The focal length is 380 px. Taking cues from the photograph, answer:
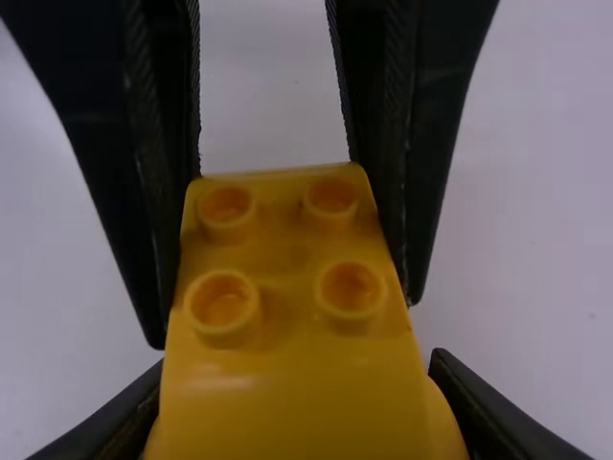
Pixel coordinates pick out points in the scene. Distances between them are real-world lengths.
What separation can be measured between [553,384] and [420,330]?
37 millimetres

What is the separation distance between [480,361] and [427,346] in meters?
0.01

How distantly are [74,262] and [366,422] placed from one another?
0.390ft

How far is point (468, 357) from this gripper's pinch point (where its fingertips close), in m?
0.04

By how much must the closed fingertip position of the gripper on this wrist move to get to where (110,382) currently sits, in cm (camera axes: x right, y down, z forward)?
(-5.5, 0.6, 0.7)

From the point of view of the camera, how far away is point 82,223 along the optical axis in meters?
0.14

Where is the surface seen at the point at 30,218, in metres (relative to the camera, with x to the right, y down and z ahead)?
(-0.104, -0.006, 0.139)

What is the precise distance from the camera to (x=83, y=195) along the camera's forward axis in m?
0.15

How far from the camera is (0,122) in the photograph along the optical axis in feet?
0.58

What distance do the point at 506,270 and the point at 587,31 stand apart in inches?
7.51

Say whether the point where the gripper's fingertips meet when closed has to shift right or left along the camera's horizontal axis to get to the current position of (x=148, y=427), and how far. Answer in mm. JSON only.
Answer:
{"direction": "left", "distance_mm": 30}

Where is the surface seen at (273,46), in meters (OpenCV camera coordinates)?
(-0.020, -0.108, 0.215)

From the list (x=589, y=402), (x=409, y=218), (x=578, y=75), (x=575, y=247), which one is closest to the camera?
(x=409, y=218)

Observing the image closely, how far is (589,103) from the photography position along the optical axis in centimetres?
17.5

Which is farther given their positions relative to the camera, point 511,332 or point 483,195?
point 483,195

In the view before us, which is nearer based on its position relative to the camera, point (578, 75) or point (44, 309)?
point (44, 309)

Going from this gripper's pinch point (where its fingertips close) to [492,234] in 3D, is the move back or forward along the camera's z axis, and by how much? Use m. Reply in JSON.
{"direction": "forward", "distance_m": 0.035}

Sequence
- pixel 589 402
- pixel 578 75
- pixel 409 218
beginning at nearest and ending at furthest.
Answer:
1. pixel 409 218
2. pixel 589 402
3. pixel 578 75

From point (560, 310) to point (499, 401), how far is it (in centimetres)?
6.3

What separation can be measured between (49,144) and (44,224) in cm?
5.0

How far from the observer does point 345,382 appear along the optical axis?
4.7 cm

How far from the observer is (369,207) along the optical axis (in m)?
0.06

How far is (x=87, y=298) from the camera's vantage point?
11.8 centimetres

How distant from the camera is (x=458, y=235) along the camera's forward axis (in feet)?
0.43

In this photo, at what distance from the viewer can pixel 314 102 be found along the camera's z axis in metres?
0.18

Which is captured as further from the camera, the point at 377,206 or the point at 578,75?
the point at 578,75

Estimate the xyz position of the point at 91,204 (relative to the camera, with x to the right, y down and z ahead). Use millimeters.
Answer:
(-83, -11, 143)
